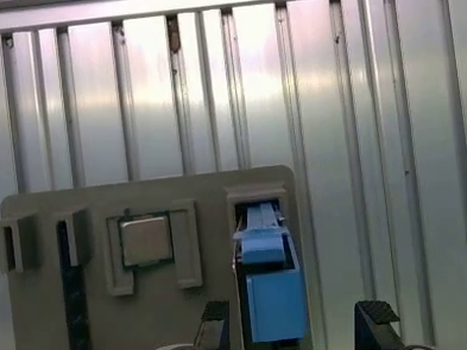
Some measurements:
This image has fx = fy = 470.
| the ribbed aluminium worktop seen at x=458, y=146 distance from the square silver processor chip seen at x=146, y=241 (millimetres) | 234 |
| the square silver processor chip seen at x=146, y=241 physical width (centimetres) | 3.2 |
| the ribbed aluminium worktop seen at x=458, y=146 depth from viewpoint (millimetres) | 349 |
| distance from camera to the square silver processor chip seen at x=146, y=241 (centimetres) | 32.1 |
